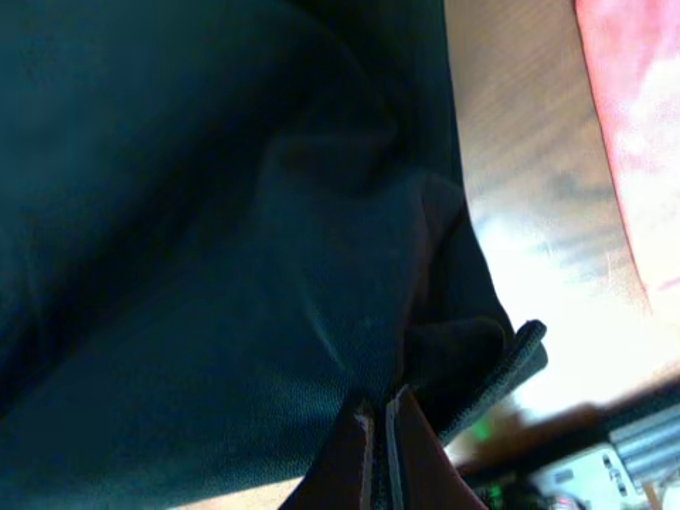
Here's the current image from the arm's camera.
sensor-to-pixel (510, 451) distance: 382 millimetres.
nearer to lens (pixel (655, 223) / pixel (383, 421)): Pixel (383, 421).
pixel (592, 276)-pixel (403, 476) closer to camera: Pixel (403, 476).
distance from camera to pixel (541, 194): 295 millimetres.
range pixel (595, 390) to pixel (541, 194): 174 millimetres.
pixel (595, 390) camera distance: 351 millimetres.
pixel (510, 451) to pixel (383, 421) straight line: 361 millimetres.
